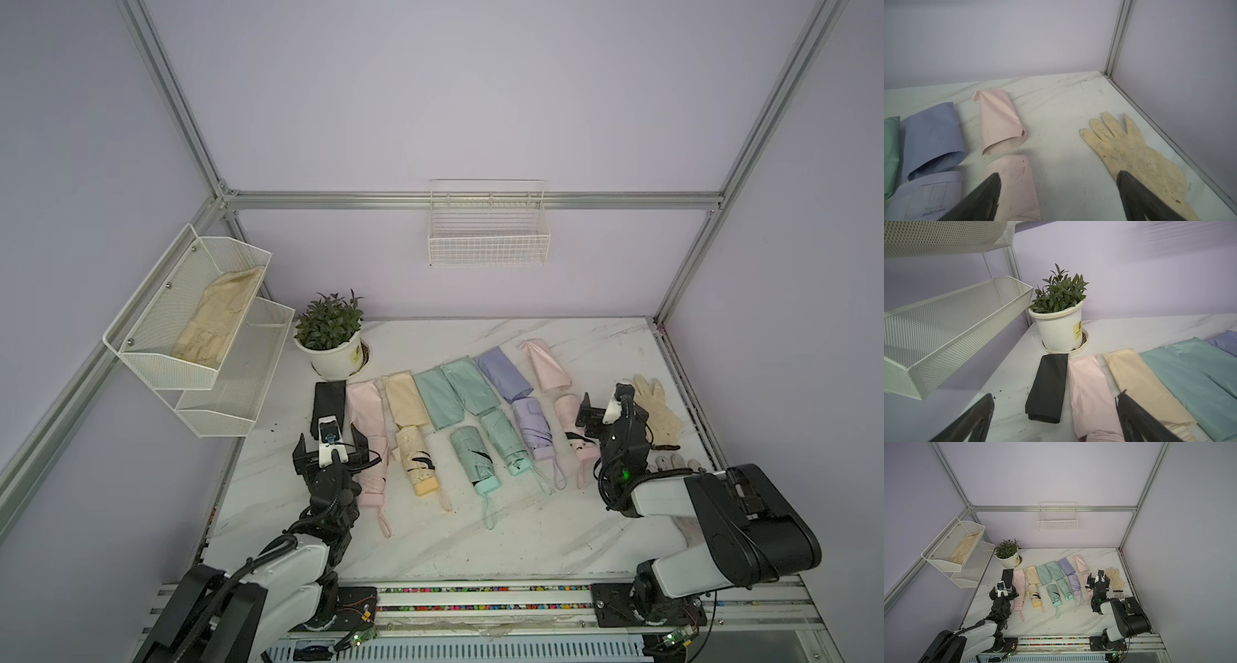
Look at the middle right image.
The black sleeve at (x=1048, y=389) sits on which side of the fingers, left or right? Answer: left
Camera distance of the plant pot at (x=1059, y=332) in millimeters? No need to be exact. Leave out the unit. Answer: 331
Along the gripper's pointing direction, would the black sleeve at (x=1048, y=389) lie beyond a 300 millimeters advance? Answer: No
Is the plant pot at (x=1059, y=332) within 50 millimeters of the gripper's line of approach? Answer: No
